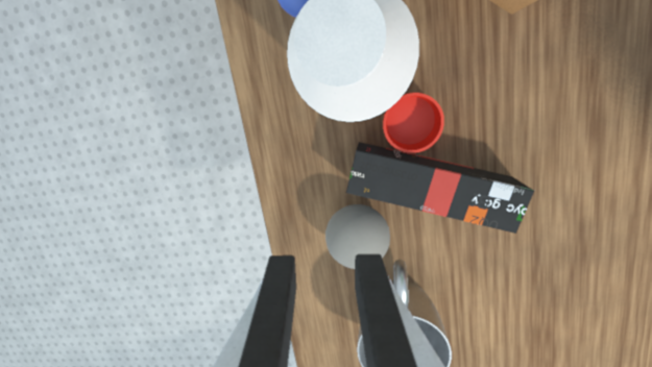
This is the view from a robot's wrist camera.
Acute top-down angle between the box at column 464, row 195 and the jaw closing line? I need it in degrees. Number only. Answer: 13
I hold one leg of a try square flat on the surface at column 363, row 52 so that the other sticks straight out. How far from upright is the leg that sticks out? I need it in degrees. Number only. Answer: 0
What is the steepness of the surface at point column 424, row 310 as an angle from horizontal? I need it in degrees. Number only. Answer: 88
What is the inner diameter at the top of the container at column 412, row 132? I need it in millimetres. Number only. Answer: 41
